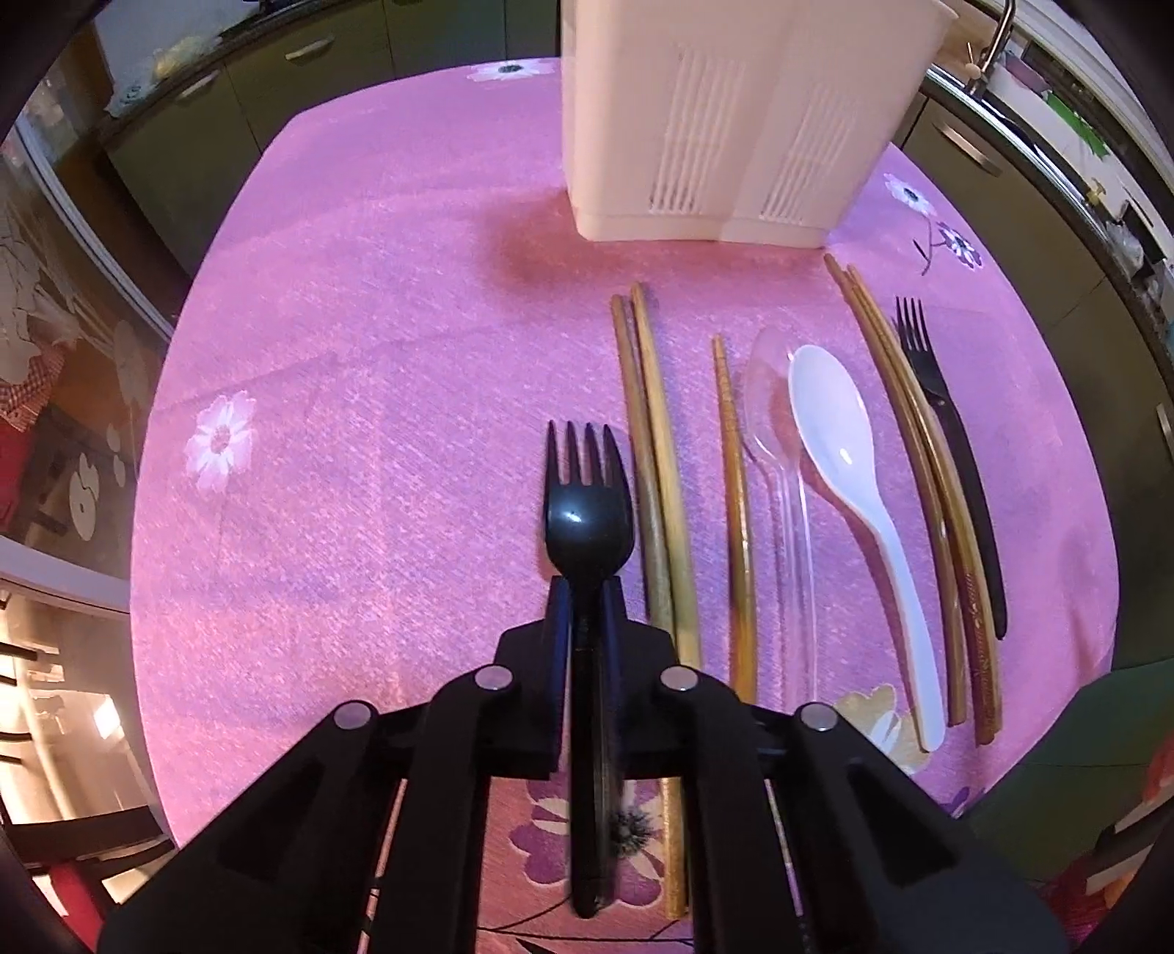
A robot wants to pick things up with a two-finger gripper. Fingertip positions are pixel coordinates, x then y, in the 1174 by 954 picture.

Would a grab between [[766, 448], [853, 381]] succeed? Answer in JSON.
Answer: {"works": true}

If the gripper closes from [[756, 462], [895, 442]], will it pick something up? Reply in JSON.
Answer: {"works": true}

